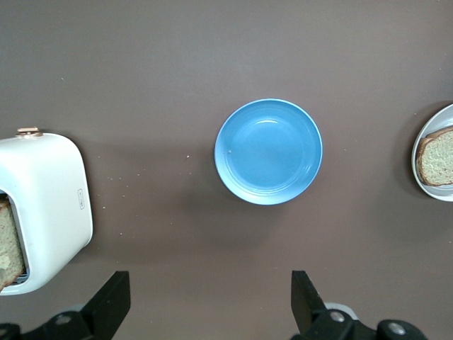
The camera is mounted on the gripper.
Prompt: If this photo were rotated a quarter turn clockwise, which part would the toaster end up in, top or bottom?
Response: Top.

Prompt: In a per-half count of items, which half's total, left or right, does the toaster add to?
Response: Left.

